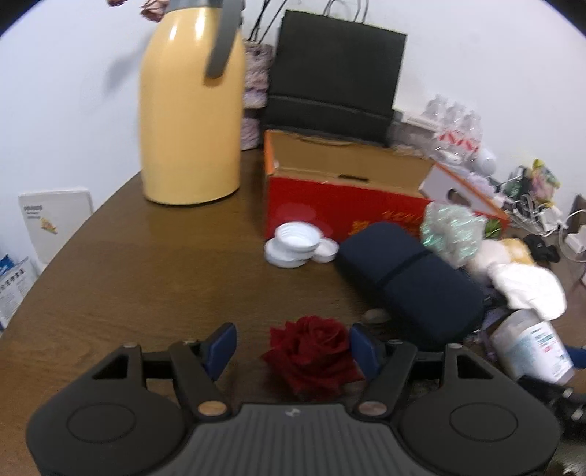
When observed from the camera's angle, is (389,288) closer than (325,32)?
Yes

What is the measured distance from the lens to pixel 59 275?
0.606 feet

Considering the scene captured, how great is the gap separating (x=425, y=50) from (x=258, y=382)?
2.603ft

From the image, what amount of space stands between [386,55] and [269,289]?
1.691 ft

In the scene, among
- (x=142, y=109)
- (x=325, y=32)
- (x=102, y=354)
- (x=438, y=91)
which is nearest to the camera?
(x=102, y=354)

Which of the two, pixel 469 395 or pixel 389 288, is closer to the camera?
pixel 469 395

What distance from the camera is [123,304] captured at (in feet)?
0.581

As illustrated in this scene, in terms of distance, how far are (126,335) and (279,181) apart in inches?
6.98

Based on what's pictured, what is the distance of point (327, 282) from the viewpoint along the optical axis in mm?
229

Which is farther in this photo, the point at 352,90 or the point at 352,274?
the point at 352,90

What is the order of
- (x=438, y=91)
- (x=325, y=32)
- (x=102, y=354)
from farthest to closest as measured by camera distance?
(x=438, y=91) → (x=325, y=32) → (x=102, y=354)

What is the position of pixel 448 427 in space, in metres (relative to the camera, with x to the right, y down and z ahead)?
(0.036, 0.038, 0.048)

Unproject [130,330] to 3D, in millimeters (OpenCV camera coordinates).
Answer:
(-113, 45, 161)

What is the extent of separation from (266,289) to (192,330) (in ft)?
0.220

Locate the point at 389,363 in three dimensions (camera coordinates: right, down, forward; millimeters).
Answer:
(32, 33, 83)

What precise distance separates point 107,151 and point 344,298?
0.779 meters

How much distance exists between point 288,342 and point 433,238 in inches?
6.53

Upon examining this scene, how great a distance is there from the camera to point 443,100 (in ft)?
1.807

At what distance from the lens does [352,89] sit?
45.9cm

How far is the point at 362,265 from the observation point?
0.726 feet

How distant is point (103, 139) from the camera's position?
1.898ft

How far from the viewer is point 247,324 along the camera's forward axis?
7.21 inches

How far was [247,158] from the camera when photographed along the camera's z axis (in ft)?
1.599
